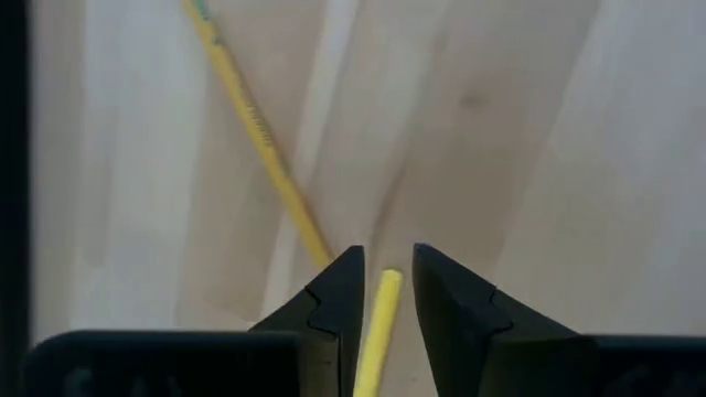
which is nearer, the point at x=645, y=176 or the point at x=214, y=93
The point at x=645, y=176.
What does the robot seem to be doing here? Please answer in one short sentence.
It seems to be reaching for or picking up a yellow stick from a wooden surface.
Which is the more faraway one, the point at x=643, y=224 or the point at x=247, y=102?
The point at x=247, y=102.
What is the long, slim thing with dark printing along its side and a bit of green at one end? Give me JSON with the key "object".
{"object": "yellow pencil"}
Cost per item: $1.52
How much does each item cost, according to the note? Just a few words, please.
$1.52 each
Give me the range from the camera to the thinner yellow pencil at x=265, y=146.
15.9 centimetres.
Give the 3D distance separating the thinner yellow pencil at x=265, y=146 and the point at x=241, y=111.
1.9 centimetres.
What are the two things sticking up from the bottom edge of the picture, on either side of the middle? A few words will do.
black gripper fingers
